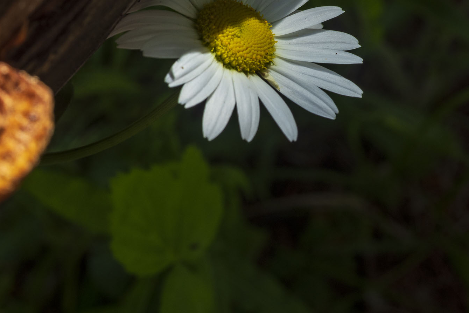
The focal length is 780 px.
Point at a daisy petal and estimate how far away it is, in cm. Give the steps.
Pixel: (320, 77)
Opposite edges: (275, 59), (361, 93)
Size in pixels = √((361 − 275)² + (93 − 59)²) = 92 px
Actual size ≈ 1.7 cm
Distance = focal length × actual size ÷ size in pixels = 780 × 1.7 ÷ 92 = 14.4 cm
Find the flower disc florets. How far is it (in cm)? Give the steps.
Pixel: (236, 35)
Opposite edges: (203, 7), (268, 63)
Size in pixels = √((268 − 203)² + (63 − 7)²) = 86 px
Actual size ≈ 1.7 cm
Distance = focal length × actual size ÷ size in pixels = 780 × 1.7 ÷ 86 = 15.4 cm
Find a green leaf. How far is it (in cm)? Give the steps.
Pixel: (165, 215)
Opposite edges: (120, 260), (208, 168)
Size in pixels = √((208 − 120)² + (260 − 168)²) = 127 px
Actual size ≈ 2.9 cm
Distance = focal length × actual size ÷ size in pixels = 780 × 2.9 ÷ 127 = 17.8 cm
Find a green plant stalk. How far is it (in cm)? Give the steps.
Pixel: (112, 137)
Opposite edges: (41, 164), (176, 102)
Size in pixels = √((176 − 41)² + (164 − 102)²) = 149 px
Actual size ≈ 2.8 cm
Distance = focal length × actual size ÷ size in pixels = 780 × 2.8 ÷ 149 = 14.7 cm
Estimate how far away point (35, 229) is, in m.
0.222
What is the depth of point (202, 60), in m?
0.144
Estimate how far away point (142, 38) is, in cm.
14.3
